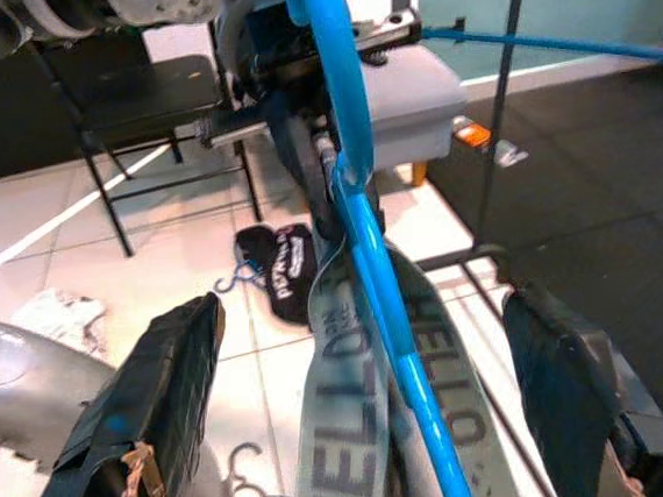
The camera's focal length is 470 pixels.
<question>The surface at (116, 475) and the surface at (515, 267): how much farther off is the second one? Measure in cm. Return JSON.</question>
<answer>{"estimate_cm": 105.6}</answer>
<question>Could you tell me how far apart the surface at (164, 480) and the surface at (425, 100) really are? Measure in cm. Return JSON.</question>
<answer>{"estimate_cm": 116.5}</answer>
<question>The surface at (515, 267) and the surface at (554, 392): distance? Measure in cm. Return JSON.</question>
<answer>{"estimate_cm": 111.2}</answer>
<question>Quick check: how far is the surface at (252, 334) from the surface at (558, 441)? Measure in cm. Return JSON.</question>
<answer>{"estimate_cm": 104.4}</answer>
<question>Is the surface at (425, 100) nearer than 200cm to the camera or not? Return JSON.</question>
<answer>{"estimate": true}</answer>
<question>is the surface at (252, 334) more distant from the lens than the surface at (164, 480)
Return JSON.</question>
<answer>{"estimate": true}</answer>
